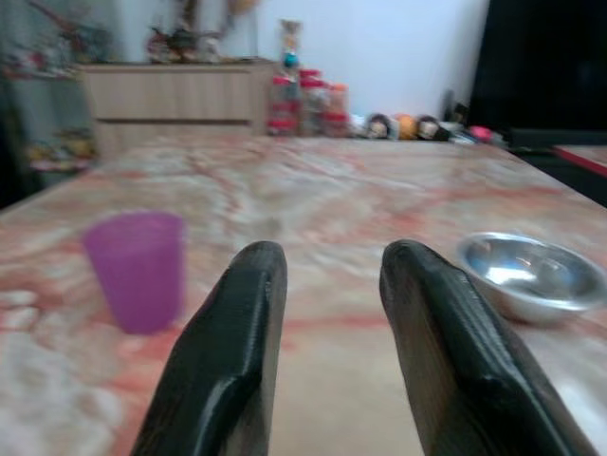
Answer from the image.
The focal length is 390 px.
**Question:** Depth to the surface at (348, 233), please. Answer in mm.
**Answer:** 483 mm

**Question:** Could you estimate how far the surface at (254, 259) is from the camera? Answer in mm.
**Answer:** 83 mm

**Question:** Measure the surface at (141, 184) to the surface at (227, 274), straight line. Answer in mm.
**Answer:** 643 mm

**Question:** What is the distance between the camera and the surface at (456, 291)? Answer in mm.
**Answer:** 70 mm

